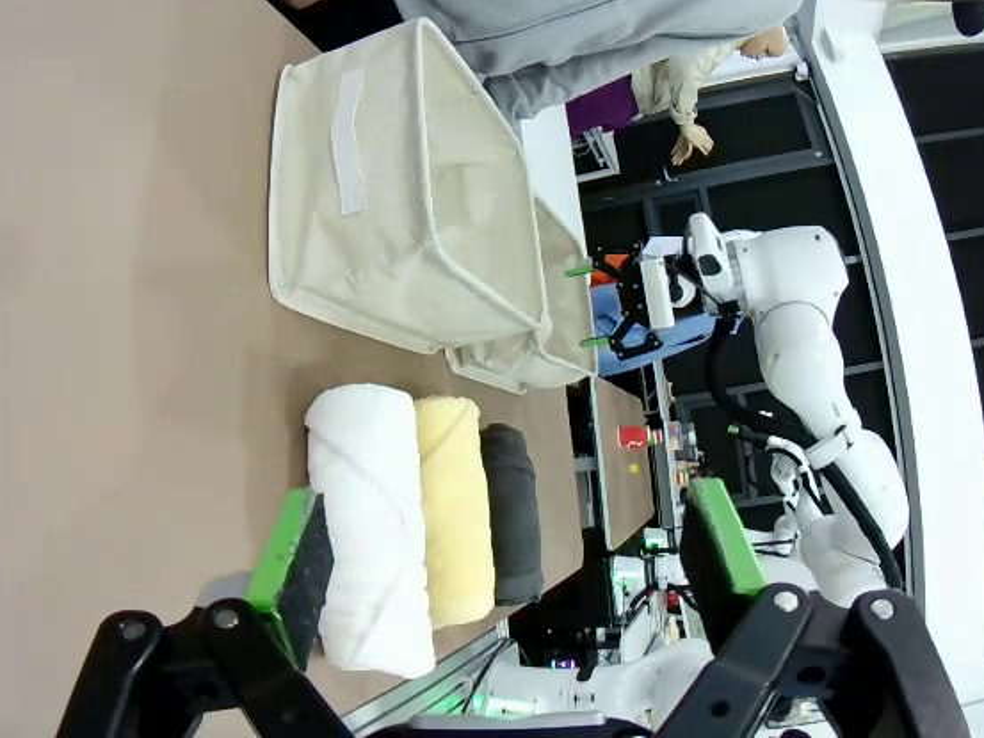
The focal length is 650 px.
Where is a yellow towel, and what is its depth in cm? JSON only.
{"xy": [456, 507], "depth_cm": 56.3}
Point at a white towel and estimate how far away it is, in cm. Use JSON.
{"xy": [362, 425], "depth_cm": 44.1}
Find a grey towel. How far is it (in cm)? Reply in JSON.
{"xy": [516, 534], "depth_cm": 68.9}
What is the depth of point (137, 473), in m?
0.31
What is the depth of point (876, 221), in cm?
349.3
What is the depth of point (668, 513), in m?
2.84
